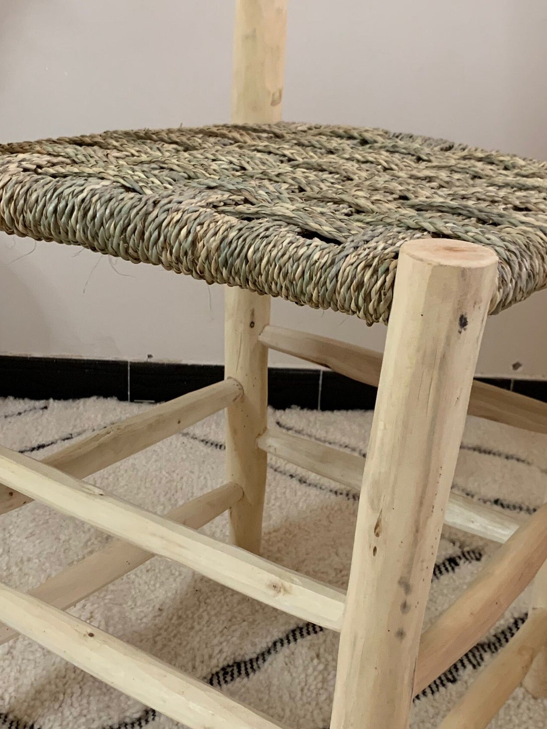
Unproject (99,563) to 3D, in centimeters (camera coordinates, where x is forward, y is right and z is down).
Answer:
(67, -14, 16)

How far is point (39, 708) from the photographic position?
26.5 inches

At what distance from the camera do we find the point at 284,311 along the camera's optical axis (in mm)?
1219

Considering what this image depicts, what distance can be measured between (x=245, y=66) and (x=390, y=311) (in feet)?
1.41

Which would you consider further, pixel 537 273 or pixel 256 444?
pixel 256 444

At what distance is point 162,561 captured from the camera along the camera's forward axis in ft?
2.86

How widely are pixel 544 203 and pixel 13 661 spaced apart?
0.56m

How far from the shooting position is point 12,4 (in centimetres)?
108

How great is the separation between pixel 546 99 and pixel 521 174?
59 centimetres

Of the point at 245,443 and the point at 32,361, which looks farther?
the point at 32,361

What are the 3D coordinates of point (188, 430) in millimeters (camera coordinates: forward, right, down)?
(1160, -116, 90)

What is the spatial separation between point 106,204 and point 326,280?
0.45 ft

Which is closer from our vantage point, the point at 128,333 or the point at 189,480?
the point at 189,480

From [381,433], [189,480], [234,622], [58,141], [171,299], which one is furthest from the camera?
[171,299]

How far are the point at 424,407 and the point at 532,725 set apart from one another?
43 cm

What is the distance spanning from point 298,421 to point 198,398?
1.56ft

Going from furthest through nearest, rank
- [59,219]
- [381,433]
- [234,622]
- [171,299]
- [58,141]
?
[171,299], [234,622], [58,141], [59,219], [381,433]

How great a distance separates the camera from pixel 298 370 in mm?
1246

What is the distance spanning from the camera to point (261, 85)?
75 centimetres

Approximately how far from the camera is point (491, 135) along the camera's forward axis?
1.15m

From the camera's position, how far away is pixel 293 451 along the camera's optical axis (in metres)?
0.78

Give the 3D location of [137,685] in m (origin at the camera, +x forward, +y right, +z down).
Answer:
(0.51, -0.08, 0.20)

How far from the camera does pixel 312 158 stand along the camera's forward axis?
611mm
